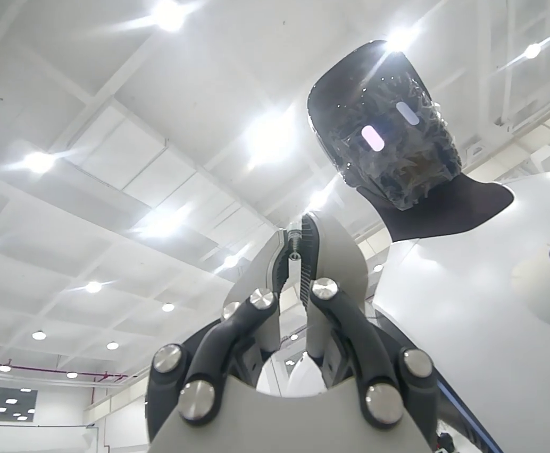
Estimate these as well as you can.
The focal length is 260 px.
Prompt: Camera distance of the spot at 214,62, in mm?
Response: 3521 mm

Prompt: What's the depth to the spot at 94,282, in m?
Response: 5.461 m

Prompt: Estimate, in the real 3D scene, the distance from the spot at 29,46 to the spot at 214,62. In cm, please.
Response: 247.5 cm

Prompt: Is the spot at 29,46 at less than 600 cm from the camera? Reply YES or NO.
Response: YES

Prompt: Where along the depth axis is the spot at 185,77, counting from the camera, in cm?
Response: 364.0 cm

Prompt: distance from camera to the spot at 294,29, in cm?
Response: 327.6 cm

